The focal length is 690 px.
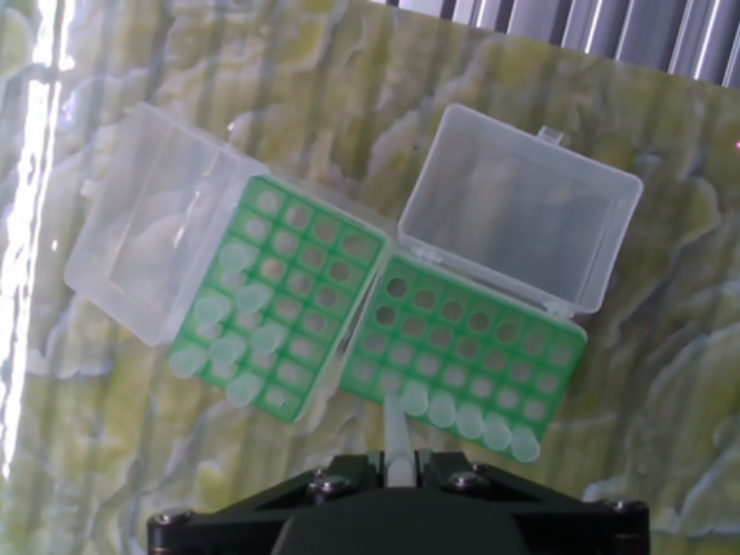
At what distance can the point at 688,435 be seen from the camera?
1.736 feet

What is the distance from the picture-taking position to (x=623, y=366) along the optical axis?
1.722 ft

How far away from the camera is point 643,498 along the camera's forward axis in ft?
1.775

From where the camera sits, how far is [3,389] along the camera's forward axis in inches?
22.53

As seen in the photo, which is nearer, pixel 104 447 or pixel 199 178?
pixel 199 178

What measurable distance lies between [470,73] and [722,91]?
18.0cm

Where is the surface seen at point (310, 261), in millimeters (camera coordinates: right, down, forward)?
(-33, -9, 393)

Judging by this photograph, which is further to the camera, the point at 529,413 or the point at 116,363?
the point at 116,363

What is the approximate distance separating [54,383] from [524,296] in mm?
385

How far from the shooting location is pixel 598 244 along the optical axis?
0.503m

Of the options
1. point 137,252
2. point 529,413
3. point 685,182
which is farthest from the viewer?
point 137,252

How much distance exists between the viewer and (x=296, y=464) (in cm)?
56.0

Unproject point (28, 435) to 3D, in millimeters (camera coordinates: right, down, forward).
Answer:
(-272, 126, 577)

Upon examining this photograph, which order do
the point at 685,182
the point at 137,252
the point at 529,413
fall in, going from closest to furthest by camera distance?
the point at 529,413 → the point at 685,182 → the point at 137,252

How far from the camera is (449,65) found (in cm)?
49.9

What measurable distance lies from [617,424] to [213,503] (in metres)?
0.327

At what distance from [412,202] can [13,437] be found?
0.371 m

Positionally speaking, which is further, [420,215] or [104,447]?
[104,447]

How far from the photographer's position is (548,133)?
49.8cm

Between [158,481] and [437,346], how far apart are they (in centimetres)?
29.9

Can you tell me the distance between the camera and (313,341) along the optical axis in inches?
15.74

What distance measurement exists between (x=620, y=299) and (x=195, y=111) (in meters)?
0.347

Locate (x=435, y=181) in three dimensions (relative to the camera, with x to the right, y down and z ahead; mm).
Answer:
(48, -71, 511)
